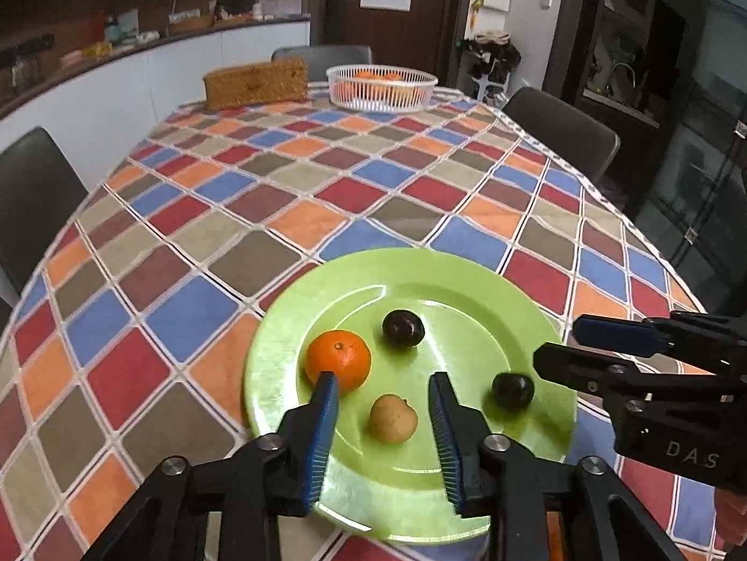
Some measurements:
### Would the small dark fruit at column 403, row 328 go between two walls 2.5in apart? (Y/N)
Y

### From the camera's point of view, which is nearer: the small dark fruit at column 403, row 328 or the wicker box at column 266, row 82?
The small dark fruit

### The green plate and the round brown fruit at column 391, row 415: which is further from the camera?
The green plate

